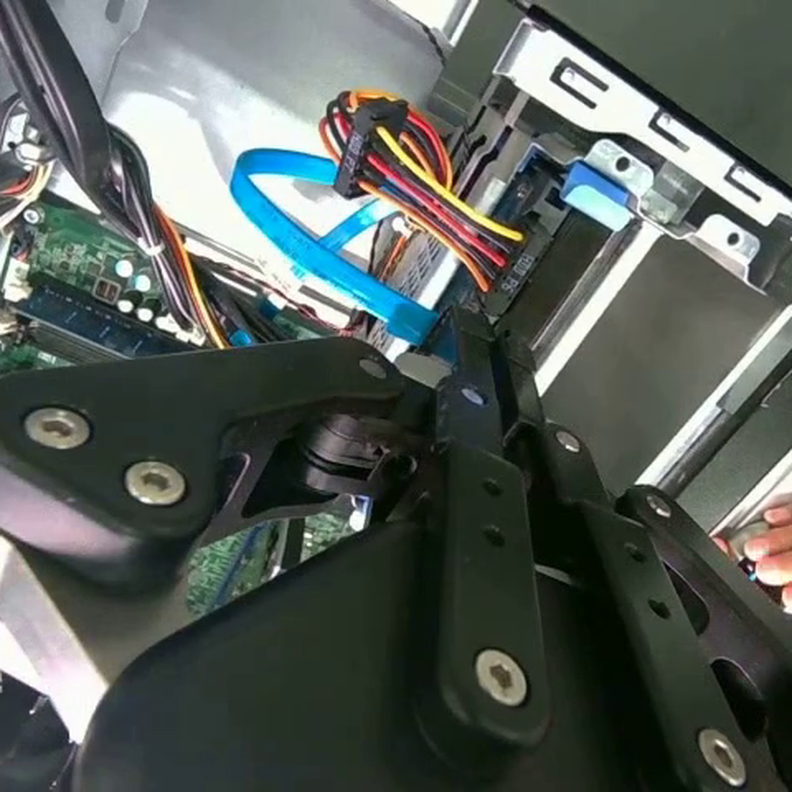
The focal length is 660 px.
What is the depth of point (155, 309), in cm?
30.4
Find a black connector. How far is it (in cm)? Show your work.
Position in the image: (378, 114)
Edges: (346, 196), (387, 100)
Span in the image = sqrt((387 - 346)^2 + (196 - 100)^2) = 104 px
True span: about 2.5 cm
Distance = focal length * true span / span in the image = 660 * 2.5 / 104 = 15.9 cm
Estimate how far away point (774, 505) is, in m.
0.42
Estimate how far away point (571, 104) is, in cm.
13.7
